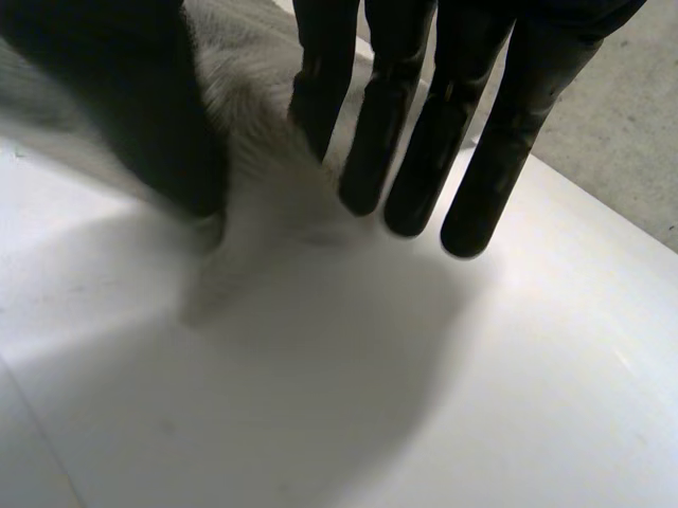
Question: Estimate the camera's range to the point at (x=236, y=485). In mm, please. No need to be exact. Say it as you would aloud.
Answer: one hundred sixty-three millimetres

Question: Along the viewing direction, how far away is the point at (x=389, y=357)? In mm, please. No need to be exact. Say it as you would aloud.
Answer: two hundred twenty-eight millimetres

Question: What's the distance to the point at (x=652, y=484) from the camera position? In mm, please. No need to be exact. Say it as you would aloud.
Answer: two hundred thirty millimetres

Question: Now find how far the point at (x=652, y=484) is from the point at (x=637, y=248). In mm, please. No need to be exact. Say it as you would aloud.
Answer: two hundred sixty-three millimetres

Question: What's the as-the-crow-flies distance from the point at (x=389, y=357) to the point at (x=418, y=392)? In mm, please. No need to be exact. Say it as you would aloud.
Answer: twenty-four millimetres

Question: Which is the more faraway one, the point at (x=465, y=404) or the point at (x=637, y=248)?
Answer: the point at (x=637, y=248)

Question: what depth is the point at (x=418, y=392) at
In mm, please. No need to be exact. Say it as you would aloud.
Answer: two hundred nineteen millimetres

